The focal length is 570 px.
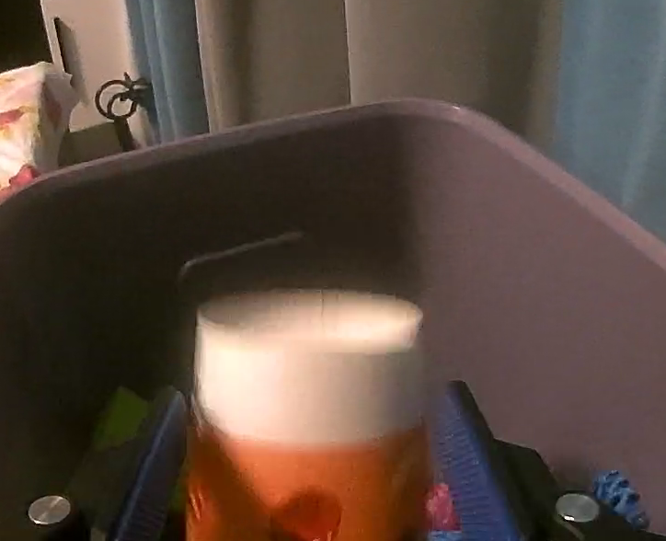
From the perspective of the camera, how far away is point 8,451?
14.3cm

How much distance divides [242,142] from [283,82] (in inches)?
5.59

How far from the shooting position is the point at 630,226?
0.654 ft

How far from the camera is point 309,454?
10.3cm

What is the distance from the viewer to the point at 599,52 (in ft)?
0.72

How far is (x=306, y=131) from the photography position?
278 mm

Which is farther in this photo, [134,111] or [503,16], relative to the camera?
[134,111]

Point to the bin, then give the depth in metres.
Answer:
(657, 256), 0.187 metres

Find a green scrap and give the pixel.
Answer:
(123, 414)

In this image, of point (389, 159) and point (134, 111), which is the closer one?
point (389, 159)

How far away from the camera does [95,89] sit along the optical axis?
1.27 meters

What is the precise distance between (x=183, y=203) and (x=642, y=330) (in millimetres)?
213

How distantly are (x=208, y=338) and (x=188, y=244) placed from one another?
18.0 cm

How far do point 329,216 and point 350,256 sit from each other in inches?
1.19

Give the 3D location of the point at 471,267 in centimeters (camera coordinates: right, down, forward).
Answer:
(7.4, -0.2, 29.7)

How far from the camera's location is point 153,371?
307mm

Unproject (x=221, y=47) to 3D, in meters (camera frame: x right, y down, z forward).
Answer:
(-0.081, -0.163, 0.387)

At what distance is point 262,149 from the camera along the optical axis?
0.27 m
